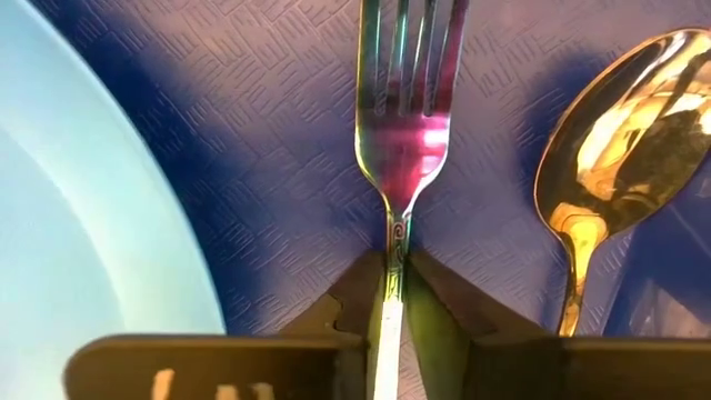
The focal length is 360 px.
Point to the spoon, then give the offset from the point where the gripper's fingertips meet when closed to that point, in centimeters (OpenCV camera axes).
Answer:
(606,146), offset (5.5, -3.3, -1.5)

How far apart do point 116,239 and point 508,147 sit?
0.350 ft

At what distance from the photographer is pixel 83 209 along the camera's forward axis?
91 millimetres

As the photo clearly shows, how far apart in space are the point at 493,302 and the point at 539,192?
0.151 feet

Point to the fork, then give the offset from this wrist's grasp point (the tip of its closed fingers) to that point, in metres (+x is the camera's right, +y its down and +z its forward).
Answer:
[410,123], offset (0.003, -0.038, -0.019)

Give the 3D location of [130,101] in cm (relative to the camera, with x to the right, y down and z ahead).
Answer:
(-5.7, -2.6, 9.2)

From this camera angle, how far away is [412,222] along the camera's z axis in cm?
10.3

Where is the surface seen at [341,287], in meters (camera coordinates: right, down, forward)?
(-0.003, 0.018, 0.079)

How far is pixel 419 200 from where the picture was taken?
102mm

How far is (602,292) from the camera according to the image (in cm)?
11.3

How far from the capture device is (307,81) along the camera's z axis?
0.304 feet

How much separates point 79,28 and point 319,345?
0.10 meters

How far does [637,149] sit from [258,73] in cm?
10.0

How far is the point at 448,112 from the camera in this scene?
0.09 metres

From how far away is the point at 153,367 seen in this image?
0.117ft

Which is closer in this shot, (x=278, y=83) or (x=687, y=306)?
(x=278, y=83)

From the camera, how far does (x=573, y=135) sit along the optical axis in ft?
0.31
